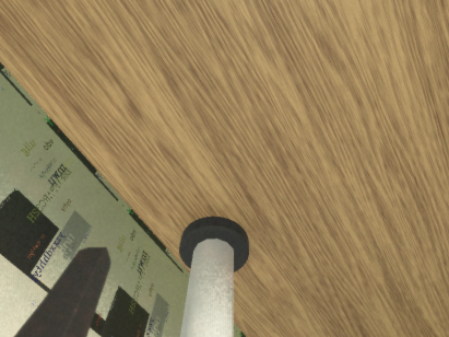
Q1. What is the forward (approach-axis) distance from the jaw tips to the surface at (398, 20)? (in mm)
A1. about 280 millimetres

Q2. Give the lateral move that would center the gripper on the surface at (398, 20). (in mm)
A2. right 141 millimetres

